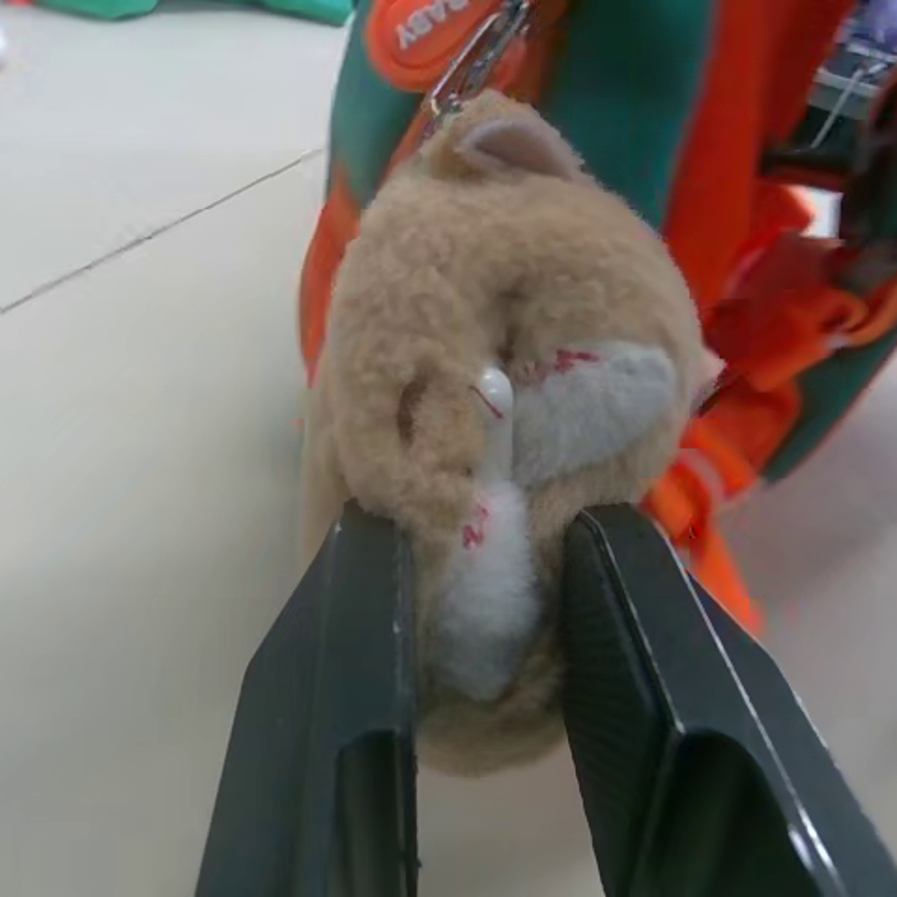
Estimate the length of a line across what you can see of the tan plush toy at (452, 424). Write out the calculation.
Actual size: about 4.0 cm
Edges: (319, 370), (637, 500)
Size in pixels = sqrt((637 - 319)^2 + (500 - 370)^2) = 344 px
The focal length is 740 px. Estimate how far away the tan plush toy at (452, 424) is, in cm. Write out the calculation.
Distance from the camera = focal length * actual size / size in pixels = 740 * 4.0 / 344 = 8.6 cm
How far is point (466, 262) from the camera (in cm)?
8.1
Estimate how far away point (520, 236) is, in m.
0.082
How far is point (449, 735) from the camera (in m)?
0.084
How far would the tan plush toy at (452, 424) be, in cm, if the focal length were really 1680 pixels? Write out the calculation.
Distance from the camera = focal length * actual size / size in pixels = 1680 * 4.0 / 344 = 19.5 cm
